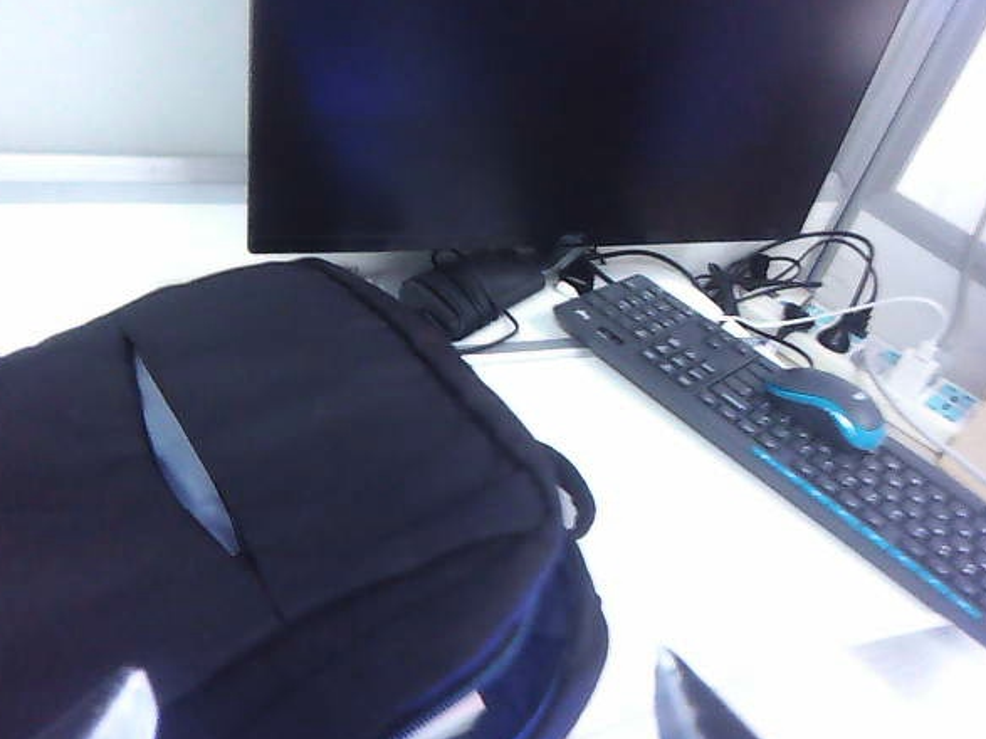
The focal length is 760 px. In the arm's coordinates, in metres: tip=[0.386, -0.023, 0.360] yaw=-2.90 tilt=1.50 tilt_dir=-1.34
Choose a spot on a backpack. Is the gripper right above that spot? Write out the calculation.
Backpack: at (256, 506)
Where the gripper would land: below the image
Gap right in the image: about -0.058 m
Gap up in the image: about 0.181 m
Image right, in the arm's axes = (cos(yaw), sin(yaw)) = (cos(-2.90), sin(-2.90)) = (-0.971, -0.239)
Image up, in the arm's axes = (-sin(yaw), cos(yaw)) = (0.239, -0.971)
Move = gap right * image right + gap up * image up = -0.058 * (-0.971, -0.239) + 0.181 * (0.239, -0.971) = (0.100, -0.162) m
Goal = tip + move = (0.386, -0.023) + (0.100, -0.162) = (0.486, -0.185) m
Length of the move = sqrt(0.100^2 + (-0.162)^2) = 0.190 m
Lined up (within 0.02 m)? 0.190 >= 0.02, so no
